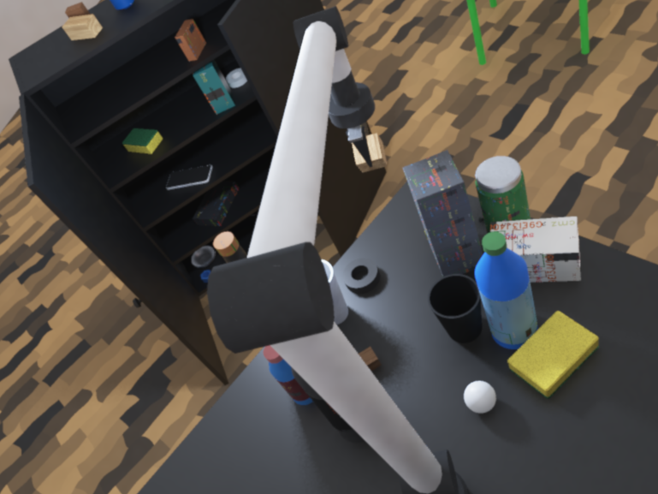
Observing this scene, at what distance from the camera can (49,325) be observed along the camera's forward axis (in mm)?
2484

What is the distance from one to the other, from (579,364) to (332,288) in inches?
15.10

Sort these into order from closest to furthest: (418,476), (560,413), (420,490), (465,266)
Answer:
(418,476) < (420,490) < (560,413) < (465,266)

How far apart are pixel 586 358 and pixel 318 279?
0.66 meters

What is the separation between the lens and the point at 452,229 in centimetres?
100.9

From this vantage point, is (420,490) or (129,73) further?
(129,73)

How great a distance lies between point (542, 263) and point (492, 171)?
0.16 m

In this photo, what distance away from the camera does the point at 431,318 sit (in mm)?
1063

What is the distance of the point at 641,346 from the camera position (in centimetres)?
92.1

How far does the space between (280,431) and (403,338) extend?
0.24 m

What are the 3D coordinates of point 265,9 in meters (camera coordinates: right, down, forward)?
(-0.160, -0.598, 1.644)

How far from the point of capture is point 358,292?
1.14m

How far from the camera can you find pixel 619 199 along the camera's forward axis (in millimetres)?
1979

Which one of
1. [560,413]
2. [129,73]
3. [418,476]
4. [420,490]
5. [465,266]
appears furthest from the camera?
[129,73]

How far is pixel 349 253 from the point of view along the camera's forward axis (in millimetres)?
1206

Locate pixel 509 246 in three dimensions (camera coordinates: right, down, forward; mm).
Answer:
(279, -1, 1007)

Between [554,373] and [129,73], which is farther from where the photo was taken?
[129,73]

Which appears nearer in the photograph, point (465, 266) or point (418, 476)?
point (418, 476)

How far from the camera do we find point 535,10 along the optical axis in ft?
8.77

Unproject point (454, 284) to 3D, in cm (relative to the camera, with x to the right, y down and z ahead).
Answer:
(19.3, 5.8, 99.9)

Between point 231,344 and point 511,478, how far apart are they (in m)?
0.62

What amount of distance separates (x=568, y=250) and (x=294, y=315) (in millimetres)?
697

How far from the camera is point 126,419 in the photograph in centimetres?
209.3
